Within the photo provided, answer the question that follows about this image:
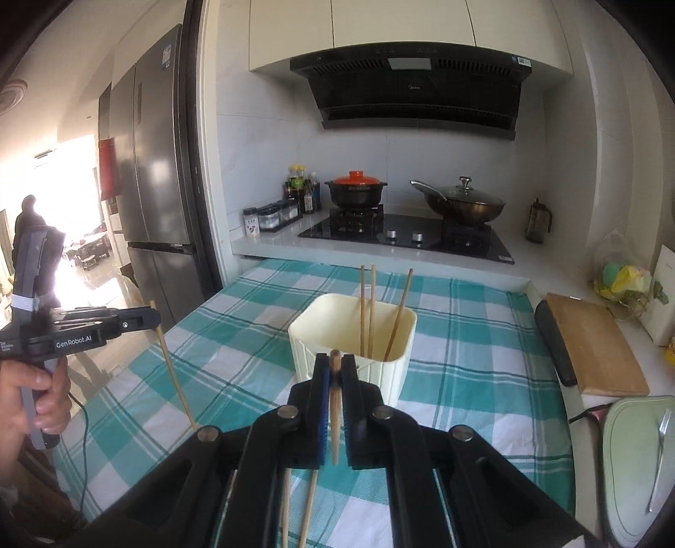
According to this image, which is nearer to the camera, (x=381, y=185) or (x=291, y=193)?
(x=381, y=185)

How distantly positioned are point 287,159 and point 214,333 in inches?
38.79

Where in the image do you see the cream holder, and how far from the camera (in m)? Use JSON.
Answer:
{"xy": [352, 337], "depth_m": 0.417}

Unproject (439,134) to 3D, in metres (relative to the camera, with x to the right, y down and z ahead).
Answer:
(0.482, -0.712, 0.946)

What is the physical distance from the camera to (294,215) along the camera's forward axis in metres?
1.142

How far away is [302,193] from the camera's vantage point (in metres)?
1.207

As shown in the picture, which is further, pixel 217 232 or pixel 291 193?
pixel 291 193

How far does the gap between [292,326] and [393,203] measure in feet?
3.376

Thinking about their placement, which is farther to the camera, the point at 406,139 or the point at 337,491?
the point at 406,139

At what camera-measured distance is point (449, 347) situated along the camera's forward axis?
0.469m

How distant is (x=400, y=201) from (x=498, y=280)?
0.703 metres

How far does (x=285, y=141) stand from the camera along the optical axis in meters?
1.121

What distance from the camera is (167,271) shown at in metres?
1.131

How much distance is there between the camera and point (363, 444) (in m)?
0.068

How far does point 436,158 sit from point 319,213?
631 mm

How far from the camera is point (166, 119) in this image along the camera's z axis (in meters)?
0.701

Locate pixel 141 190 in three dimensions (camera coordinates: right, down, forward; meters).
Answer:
(-0.960, -0.505, 0.959)

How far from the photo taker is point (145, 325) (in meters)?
0.193
